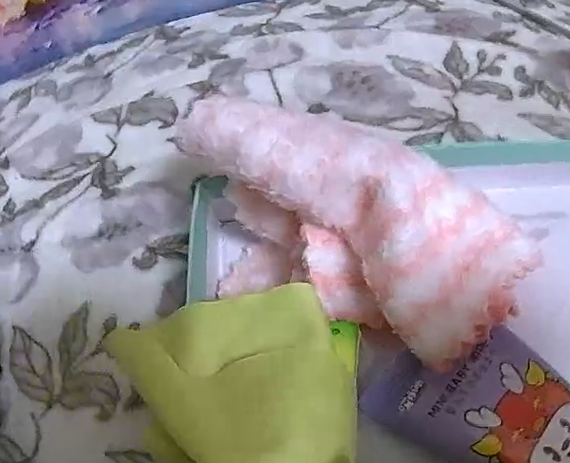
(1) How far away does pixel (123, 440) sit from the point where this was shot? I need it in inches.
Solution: 7.4
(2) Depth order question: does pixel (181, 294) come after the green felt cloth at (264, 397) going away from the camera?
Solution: yes
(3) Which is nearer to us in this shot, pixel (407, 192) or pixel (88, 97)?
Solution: pixel (407, 192)
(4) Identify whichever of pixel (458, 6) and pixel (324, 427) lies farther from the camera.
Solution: pixel (458, 6)
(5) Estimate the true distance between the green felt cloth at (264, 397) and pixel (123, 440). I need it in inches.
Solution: 3.3
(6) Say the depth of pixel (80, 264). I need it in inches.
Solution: 10.0
